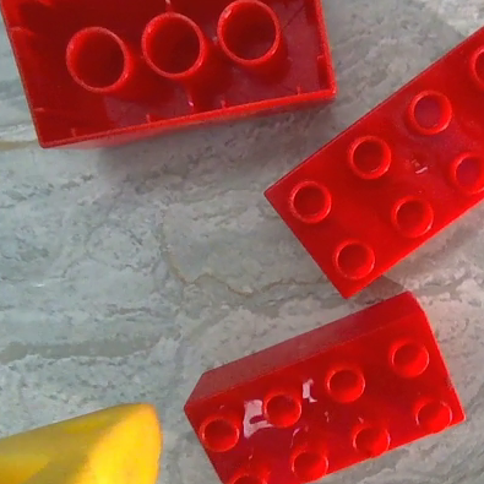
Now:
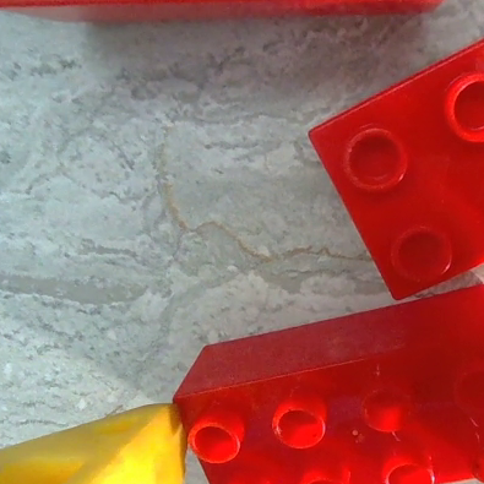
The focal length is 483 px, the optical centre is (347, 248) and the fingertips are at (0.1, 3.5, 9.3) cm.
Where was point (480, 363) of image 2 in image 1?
[405, 339]
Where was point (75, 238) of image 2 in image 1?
[101, 305]
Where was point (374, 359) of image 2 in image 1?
[331, 350]
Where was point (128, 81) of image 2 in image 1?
[132, 182]
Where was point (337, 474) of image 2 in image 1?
[316, 447]
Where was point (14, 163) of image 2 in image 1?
[51, 256]
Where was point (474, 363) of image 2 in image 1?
[401, 340]
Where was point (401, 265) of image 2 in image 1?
[341, 270]
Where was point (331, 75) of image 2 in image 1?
[275, 154]
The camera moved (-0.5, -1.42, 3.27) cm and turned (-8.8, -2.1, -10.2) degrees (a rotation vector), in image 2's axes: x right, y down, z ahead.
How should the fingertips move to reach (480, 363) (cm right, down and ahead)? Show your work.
Same point in image 1: (405, 339)
Lens distortion: small
With the camera's turn undone = (405, 339) rotated by (8.8, 2.1, 10.2) degrees = (411, 275)
Shift in y = 275 - 363 = -88 px
Pixels from centre = 275 - 248 = 27 px
Depth = (focal length * move down - pixels from centre * move ahead) / shift = (483 * (-1.42) - 27 * 3.27) / (-88) = (-685.86 - 88.29) / (-88) = -774.15 / (-88) = 8.8 cm
Right of the camera = (x - centre x) * depth / focal length = (480 - 347) * 8.8 / 483 = 2.4 cm
Down from the camera = (y - centre y) * depth / focal length = (363 - 248) * 8.8 / 483 = 2.1 cm
From the fingertips = (right, down, depth) - fingertips = (2.4, 2.1, 8.8) - (0.1, 3.5, 9.3) = (2.3, -1.4, -0.5) cm
Between the fingers? maybe
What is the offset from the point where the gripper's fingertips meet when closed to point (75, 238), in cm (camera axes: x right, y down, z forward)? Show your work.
Same point in image 1: (101, 305)
Lens distortion: small
With the camera's turn undone = (101, 305) rotated by (8.8, 2.1, 10.2) degrees = (123, 188)
Shift in y = 188 - 238 = -50 px
Pixels from centre = 188 - 248 = -60 px
Depth = (focal length * move down - pixels from centre * move ahead) / shift = (483 * (-1.42) - (-60) * 3.27) / (-50) = (-685.86 - (-196.2)) / (-50) = -489.66 / (-50) = 9.8 cm
Right of the camera = (x - centre x) * depth / focal length = (75 - 347) * 9.8 / 483 = -5.5 cm
Down from the camera = (y - centre y) * depth / focal length = (238 - 248) * 9.8 / 483 = -0.2 cm
From the fingertips = (right, down, depth) - fingertips = (-5.5, -0.2, 9.8) - (0.1, 3.5, 9.3) = (-5.6, -3.7, 0.5) cm
Between the fingers? no
